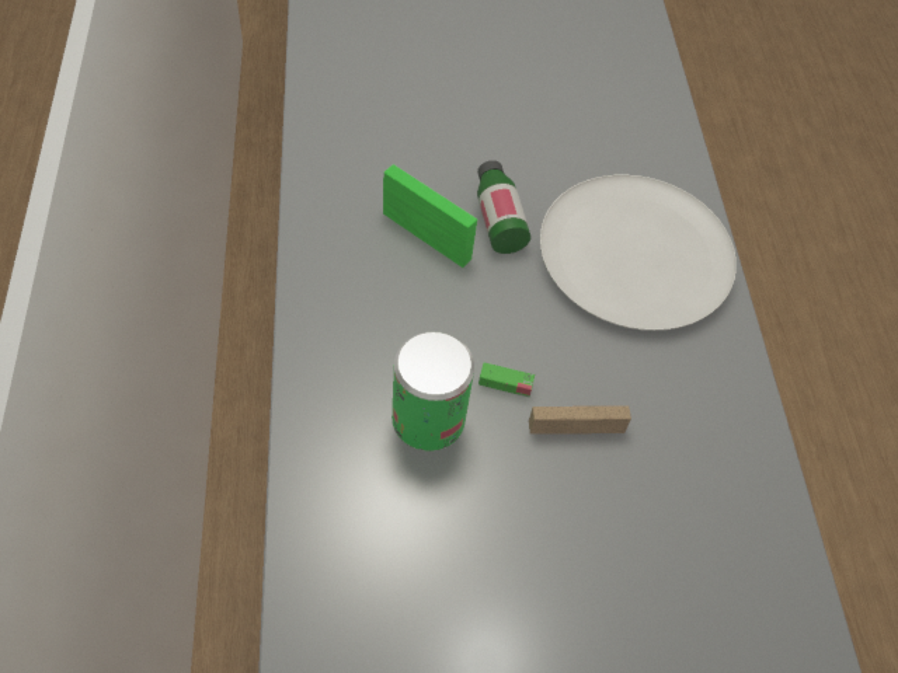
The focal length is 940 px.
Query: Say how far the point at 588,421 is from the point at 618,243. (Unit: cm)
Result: 25.7 centimetres
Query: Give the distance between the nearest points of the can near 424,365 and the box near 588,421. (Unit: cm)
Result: 6.5 centimetres
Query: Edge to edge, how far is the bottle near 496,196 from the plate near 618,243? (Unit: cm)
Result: 1.2 centimetres
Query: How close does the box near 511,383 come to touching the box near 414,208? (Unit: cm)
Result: 13.4 centimetres
